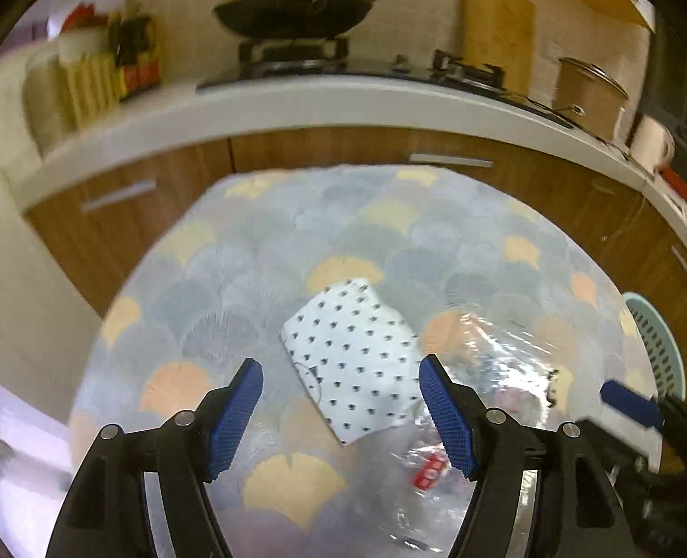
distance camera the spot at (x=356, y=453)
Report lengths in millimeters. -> 134mm.
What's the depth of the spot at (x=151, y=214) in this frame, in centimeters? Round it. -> 32cm.
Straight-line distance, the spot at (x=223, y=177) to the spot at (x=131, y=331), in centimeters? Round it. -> 23cm.
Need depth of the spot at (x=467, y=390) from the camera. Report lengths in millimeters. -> 87mm.
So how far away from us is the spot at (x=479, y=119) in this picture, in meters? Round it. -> 0.31m.
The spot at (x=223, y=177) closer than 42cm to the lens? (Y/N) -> Y.
